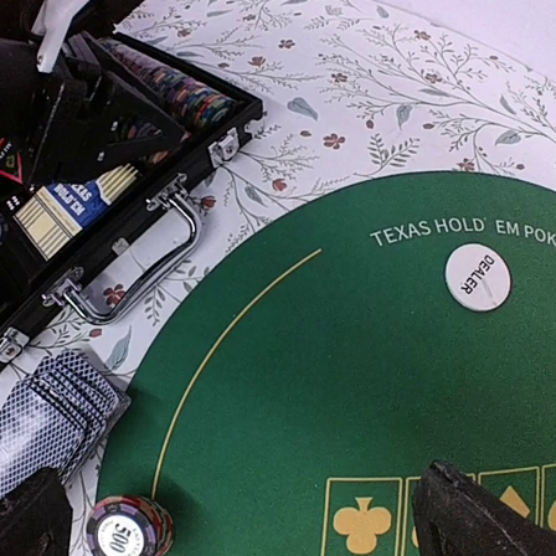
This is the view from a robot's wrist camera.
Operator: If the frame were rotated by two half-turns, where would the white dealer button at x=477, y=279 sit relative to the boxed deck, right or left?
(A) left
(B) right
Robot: (B)
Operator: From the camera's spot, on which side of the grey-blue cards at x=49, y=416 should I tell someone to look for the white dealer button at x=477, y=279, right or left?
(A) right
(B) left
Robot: (A)
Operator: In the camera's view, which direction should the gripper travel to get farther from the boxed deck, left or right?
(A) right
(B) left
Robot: (A)
